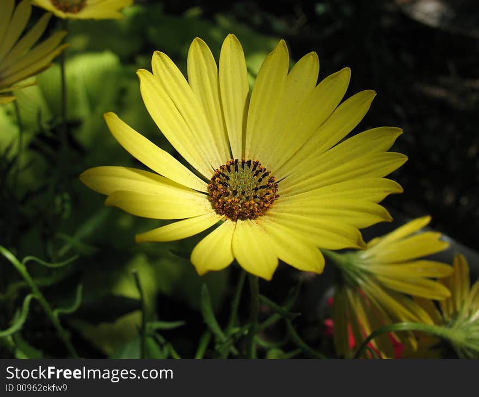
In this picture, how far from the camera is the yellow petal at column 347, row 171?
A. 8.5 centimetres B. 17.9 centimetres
B
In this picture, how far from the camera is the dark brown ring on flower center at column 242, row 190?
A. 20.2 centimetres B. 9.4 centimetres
A
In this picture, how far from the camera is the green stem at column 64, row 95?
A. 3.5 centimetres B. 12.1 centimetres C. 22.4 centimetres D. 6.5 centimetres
C
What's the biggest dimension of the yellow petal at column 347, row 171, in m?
0.026 metres
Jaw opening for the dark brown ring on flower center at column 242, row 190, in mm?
14 millimetres
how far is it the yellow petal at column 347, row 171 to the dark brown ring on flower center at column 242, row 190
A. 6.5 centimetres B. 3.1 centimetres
B
